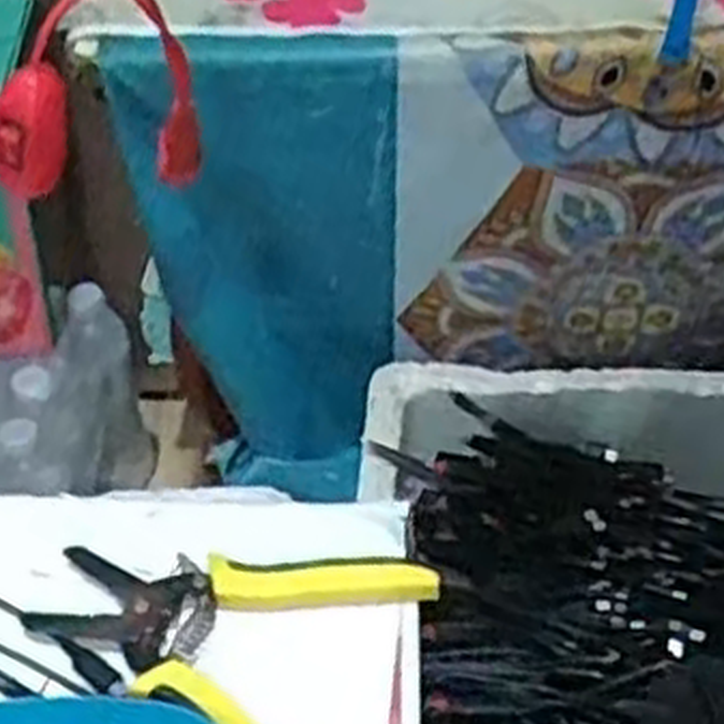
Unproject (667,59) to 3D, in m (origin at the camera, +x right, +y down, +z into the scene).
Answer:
(0.174, -0.173, 0.793)

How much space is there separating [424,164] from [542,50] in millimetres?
101

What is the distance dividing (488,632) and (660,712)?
100 mm

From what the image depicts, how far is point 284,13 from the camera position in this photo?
81.2 centimetres

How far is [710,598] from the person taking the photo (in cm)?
78.5

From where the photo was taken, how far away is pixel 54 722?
1.438 ft

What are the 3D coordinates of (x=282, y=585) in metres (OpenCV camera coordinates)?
(-0.031, 0.086, 0.502)

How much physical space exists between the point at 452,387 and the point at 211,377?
6.98 inches

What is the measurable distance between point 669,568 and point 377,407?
0.221m

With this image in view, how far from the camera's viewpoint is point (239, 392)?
3.156 feet

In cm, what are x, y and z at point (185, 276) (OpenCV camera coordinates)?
(-12.0, -5.8, 89.3)

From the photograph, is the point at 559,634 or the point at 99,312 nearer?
the point at 559,634

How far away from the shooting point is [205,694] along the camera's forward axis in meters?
0.459

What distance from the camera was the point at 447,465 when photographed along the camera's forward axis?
85.7 cm

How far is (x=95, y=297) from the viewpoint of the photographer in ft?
3.590

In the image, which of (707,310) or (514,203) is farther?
(707,310)

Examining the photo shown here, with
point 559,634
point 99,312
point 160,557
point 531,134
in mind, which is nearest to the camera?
point 160,557

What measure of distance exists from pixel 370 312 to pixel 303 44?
0.700 feet

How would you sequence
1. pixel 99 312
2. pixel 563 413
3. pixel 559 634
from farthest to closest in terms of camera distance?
pixel 99 312
pixel 563 413
pixel 559 634

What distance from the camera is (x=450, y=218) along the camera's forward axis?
2.872 feet

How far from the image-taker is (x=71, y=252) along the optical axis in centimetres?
106.9

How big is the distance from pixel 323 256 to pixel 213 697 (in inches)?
18.47

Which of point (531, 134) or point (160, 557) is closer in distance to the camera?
point (160, 557)
